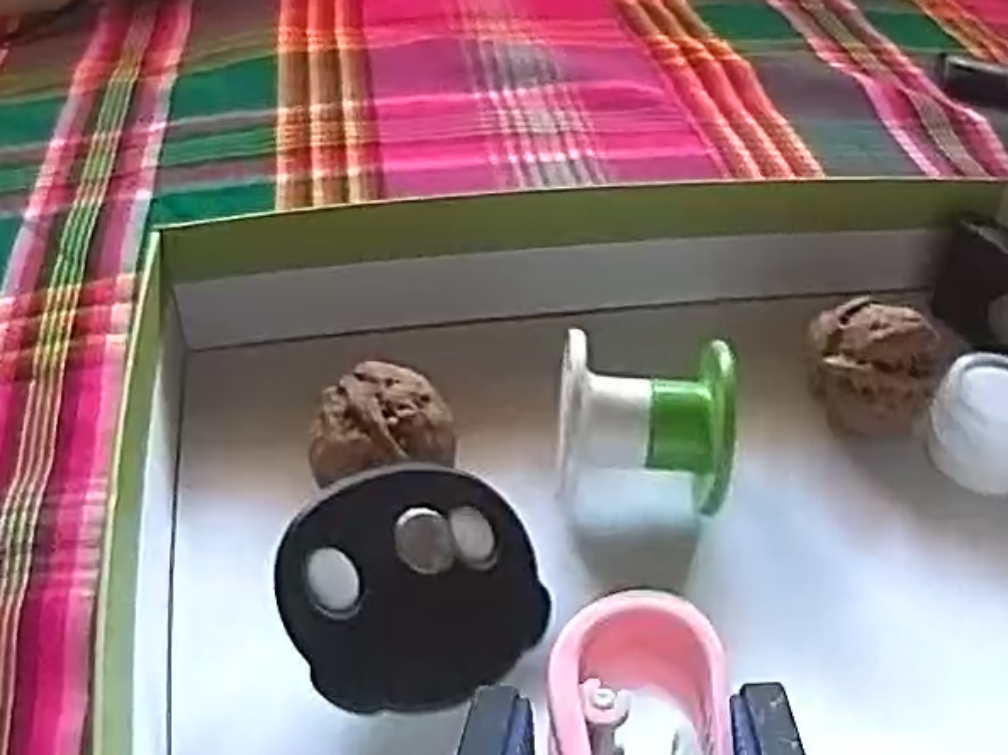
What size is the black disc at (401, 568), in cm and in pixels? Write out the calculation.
Actual size ≈ 4.1 cm
Endpoints: (368, 470), (449, 707)
Size in the image = √((449 − 368)² + (707 − 470)²) = 250 px
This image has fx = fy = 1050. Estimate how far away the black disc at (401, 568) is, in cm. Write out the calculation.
Depth = focal length × actual size ÷ size in the image = 1050 × 4.1 ÷ 250 = 17.2 cm
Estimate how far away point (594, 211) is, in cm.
22.1
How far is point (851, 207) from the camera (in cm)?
23.6
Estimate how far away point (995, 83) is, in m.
0.349
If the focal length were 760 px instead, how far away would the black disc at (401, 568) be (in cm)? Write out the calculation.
Depth = focal length × actual size ÷ size in the image = 760 × 4.1 ÷ 250 = 12.5 cm
